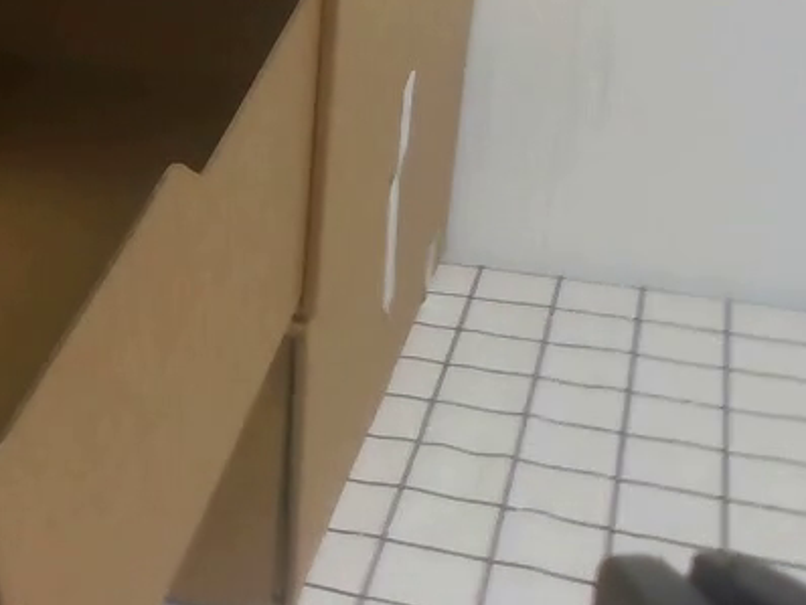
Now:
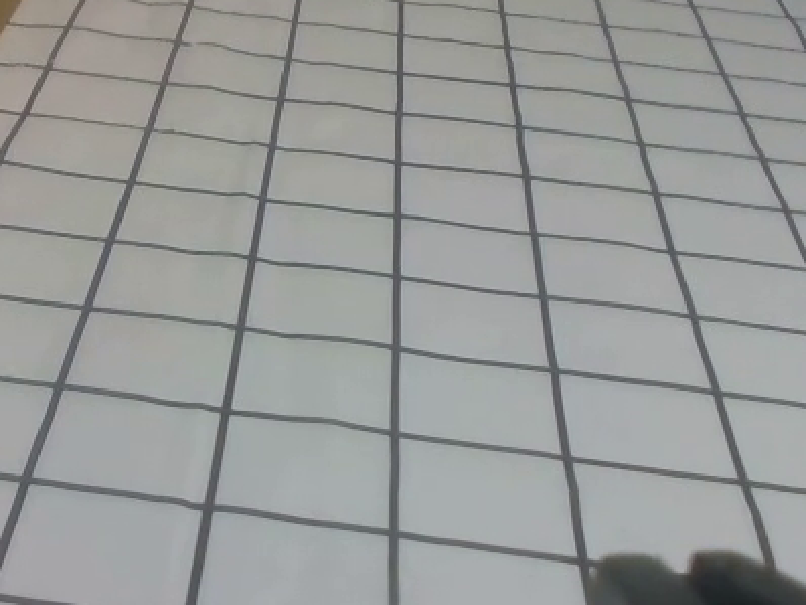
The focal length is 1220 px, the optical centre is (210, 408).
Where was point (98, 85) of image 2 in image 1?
[428, 561]
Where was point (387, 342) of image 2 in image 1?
out of view
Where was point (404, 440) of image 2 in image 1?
out of view
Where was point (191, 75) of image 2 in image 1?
[516, 550]
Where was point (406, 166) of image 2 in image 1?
out of view
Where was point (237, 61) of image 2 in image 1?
[561, 533]
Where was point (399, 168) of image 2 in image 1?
out of view
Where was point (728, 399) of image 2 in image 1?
out of view
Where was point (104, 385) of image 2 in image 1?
out of view
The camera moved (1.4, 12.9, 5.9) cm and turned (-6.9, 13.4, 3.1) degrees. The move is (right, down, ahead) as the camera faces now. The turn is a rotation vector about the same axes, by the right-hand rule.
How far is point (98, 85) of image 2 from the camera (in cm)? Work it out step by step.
In image 1: (428, 561)
Lens distortion: small
Without the rotation = (428, 561) rotated by (6.9, -13.4, -3.1) degrees = (143, 407)
Shift in y = 407 - 85 = 322 px
Pixels from centre = 407 - 408 = -1 px
Depth = (focal length * move down - pixels from centre * move ahead) / shift = (1220 * 12.9 - (-1) * 5.9) / 322 = (15738 - (-5.9)) / 322 = 15743.9 / 322 = 48.9 cm
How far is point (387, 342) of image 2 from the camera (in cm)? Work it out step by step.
In image 1: out of view, so can't triangulate
Depth by eye ~ 37.3 cm
